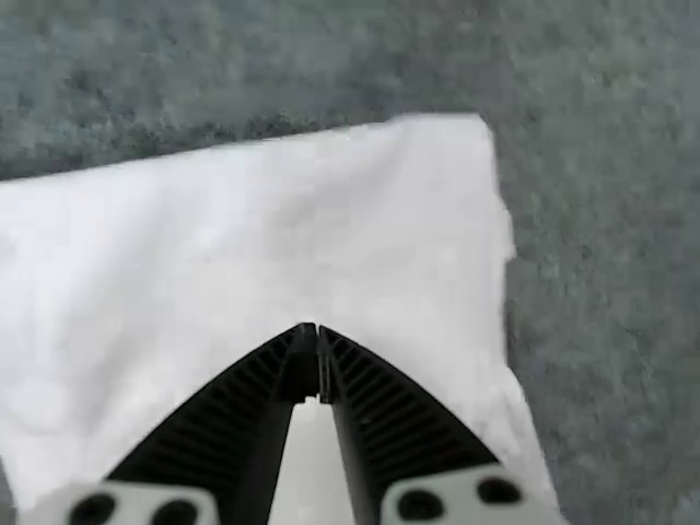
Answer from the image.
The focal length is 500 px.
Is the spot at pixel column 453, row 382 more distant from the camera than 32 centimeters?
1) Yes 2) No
2

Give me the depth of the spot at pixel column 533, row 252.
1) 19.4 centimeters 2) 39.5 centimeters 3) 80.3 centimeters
1

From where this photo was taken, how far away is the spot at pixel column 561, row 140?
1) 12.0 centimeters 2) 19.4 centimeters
2

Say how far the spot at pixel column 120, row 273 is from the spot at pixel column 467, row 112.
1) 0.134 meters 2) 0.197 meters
1

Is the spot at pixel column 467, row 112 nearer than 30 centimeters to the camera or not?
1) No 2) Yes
2

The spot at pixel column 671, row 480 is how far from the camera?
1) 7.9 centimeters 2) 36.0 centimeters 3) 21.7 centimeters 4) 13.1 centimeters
3

